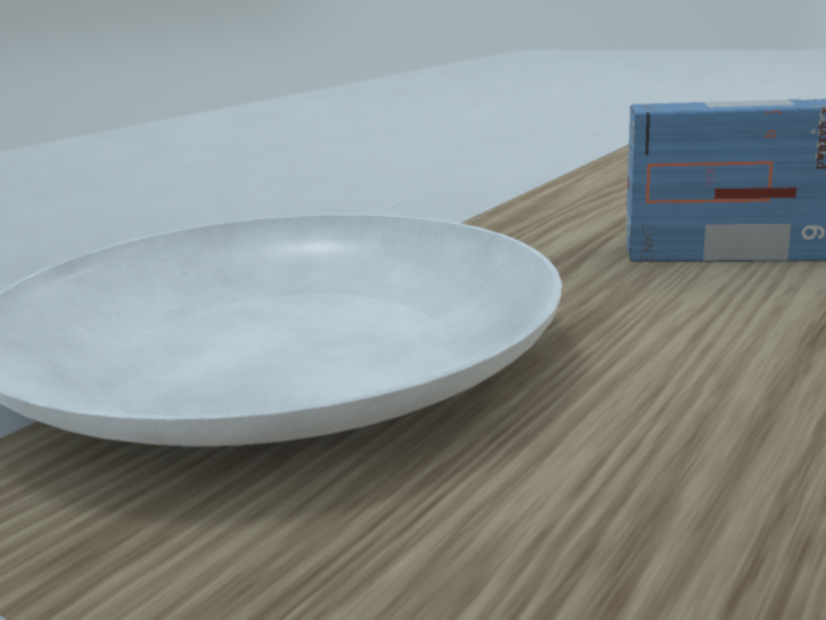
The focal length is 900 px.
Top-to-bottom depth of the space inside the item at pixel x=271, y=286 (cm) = 2.3cm
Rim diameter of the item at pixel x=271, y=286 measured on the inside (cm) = 18.7cm
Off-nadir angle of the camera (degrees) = 70°
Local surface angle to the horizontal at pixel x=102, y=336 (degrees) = 20°
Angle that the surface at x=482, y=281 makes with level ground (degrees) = 29°
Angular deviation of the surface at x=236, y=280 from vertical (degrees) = 67°
